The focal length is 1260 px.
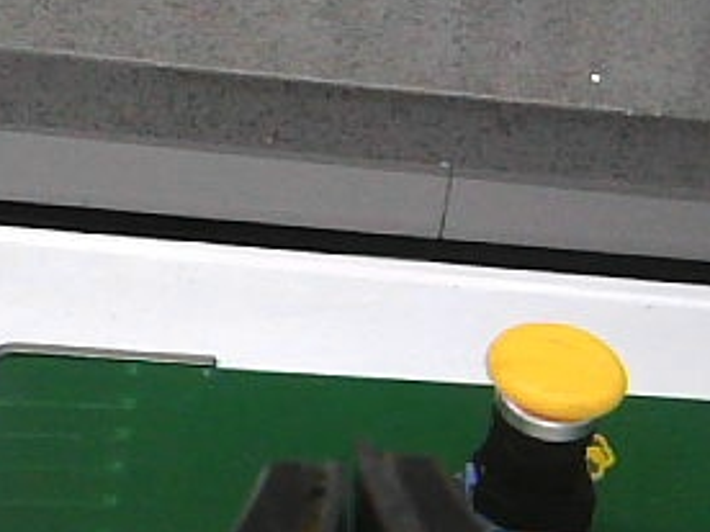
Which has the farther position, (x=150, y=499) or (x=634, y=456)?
(x=634, y=456)

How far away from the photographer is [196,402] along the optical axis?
0.424 m

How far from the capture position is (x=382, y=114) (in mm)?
583

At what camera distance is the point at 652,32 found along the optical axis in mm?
664

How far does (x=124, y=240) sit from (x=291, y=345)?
11.2 cm

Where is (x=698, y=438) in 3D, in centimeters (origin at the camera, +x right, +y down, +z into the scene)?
(11.8, 5.9, 43.5)

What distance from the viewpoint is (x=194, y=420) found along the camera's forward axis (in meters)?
0.417

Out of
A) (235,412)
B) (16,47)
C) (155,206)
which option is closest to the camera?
(235,412)

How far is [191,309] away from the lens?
0.578m

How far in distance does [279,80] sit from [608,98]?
0.505 feet

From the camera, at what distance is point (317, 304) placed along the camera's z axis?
23.32 inches

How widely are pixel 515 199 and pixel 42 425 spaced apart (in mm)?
292

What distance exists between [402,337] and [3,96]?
21.5 cm

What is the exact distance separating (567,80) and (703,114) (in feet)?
0.212

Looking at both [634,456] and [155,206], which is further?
[155,206]

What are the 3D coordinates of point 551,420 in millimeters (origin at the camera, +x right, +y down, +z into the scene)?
(51, 40, 331)

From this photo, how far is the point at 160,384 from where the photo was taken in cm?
42.9

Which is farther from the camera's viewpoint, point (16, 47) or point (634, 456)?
point (16, 47)

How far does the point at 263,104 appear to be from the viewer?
1.906 ft

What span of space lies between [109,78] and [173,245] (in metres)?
0.092

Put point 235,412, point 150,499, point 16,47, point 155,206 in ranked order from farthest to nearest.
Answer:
1. point 155,206
2. point 16,47
3. point 235,412
4. point 150,499

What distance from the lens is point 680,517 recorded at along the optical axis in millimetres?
401

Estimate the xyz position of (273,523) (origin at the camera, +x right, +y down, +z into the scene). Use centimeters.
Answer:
(-0.7, 2.1, 10.4)
